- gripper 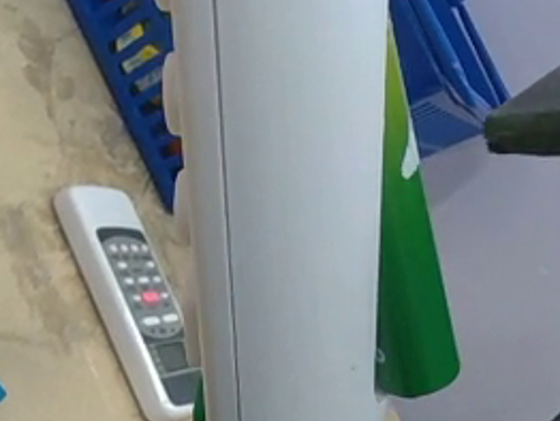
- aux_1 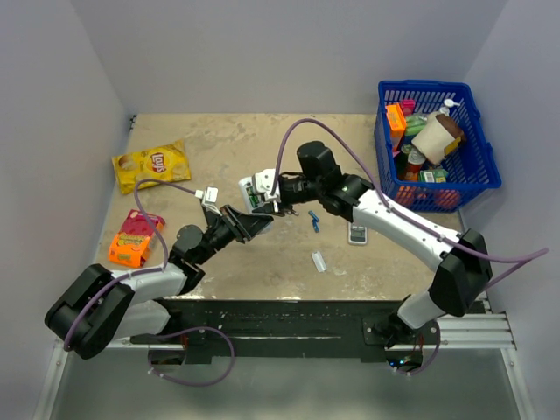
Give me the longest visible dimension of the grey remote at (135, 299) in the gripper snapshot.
134 mm
